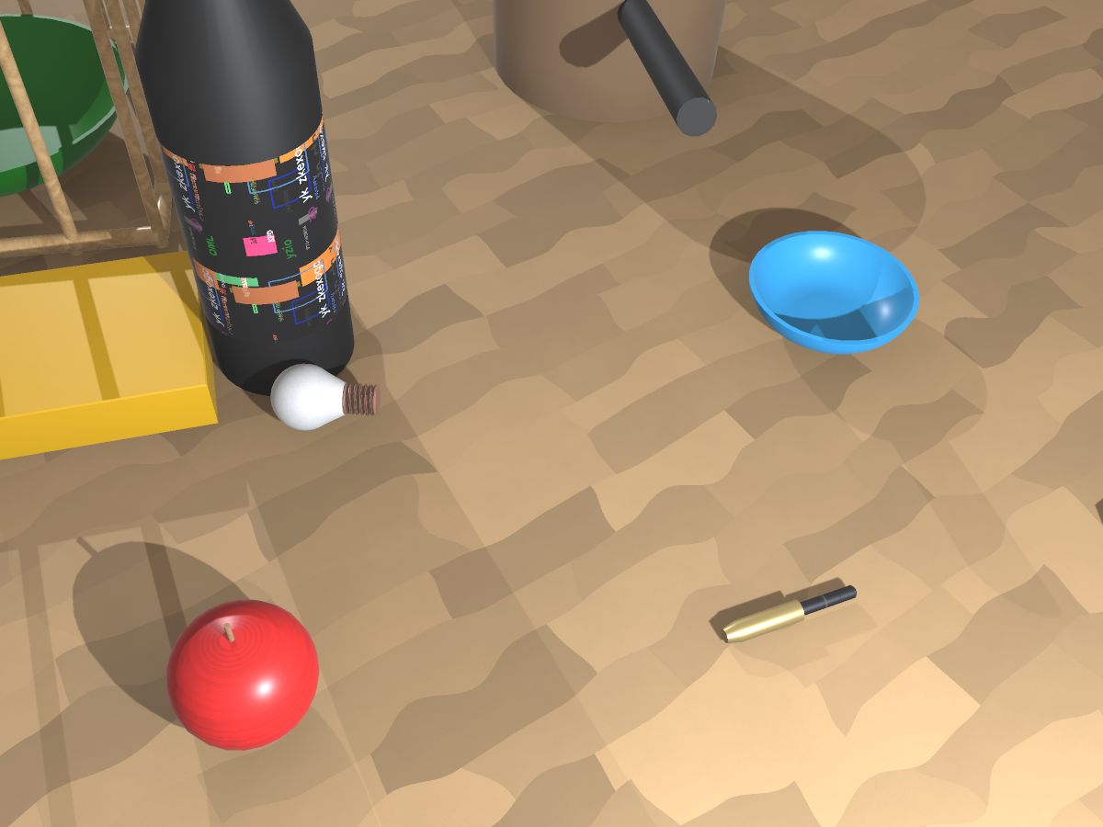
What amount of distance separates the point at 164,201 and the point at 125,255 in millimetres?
43

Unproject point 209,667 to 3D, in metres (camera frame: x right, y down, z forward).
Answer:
(-0.133, 0.099, 0.434)

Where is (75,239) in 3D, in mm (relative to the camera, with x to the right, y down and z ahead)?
(-283, -104, 664)

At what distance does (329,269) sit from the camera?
564 millimetres

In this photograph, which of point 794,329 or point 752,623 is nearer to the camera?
point 752,623

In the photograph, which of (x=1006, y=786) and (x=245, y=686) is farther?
(x=1006, y=786)

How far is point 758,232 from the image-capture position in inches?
27.85

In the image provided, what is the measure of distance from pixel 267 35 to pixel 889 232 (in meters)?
0.418

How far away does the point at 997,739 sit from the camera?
1.586 feet

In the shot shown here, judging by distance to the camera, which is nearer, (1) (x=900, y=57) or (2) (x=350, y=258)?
(2) (x=350, y=258)

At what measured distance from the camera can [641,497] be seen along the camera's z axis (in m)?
0.564

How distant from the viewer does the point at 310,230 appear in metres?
0.535

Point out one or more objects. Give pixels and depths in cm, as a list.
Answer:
- bowl (833, 291): 66.7 cm
- bulb (319, 397): 56.5 cm

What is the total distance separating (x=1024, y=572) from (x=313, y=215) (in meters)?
0.384

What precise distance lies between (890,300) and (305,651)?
0.393 metres

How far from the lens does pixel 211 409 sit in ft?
1.897

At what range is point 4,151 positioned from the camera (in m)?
0.732

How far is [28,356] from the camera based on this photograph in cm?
57.4
